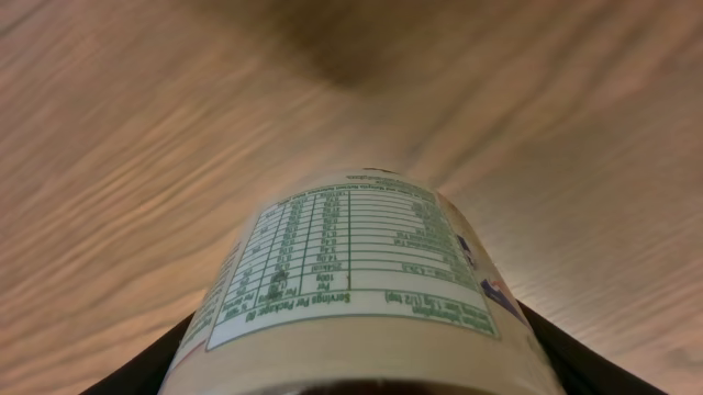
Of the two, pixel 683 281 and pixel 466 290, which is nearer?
pixel 466 290

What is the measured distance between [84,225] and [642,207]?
33.9 cm

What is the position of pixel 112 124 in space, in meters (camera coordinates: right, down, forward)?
(-0.133, -0.040, 0.200)

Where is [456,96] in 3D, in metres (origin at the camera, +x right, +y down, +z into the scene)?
(0.058, -0.054, 0.192)

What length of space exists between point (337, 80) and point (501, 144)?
98 mm

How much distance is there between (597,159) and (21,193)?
0.340 meters

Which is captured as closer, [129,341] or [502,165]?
[502,165]

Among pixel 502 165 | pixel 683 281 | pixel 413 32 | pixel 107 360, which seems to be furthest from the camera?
pixel 107 360

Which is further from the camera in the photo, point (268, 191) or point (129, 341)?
point (129, 341)

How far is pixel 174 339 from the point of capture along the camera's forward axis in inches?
2.83

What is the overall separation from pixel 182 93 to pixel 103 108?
0.152ft

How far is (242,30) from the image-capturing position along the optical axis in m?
0.184

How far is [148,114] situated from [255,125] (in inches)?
2.35

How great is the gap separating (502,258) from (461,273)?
0.176 m

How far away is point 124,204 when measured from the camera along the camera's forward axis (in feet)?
0.703

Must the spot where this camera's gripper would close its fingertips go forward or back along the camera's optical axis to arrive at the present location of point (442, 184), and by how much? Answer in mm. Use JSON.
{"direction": "forward", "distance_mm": 113}

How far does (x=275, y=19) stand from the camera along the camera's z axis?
0.597 feet

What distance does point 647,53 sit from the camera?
184mm

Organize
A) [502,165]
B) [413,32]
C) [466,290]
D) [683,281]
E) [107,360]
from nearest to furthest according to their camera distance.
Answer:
[466,290] < [413,32] < [502,165] < [683,281] < [107,360]

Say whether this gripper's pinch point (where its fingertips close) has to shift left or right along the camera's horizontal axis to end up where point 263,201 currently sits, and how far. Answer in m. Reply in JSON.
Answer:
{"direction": "left", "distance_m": 0.051}

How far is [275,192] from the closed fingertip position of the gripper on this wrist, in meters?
0.129

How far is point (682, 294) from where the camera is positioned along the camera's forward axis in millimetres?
226

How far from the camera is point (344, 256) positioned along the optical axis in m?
0.062

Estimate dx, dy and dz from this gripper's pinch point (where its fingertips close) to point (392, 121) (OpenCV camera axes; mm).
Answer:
(25, -76, 102)

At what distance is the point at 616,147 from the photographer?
199 millimetres

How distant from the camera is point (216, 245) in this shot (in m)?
0.222

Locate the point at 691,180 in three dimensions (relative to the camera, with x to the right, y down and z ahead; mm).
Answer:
(198, -9, 204)
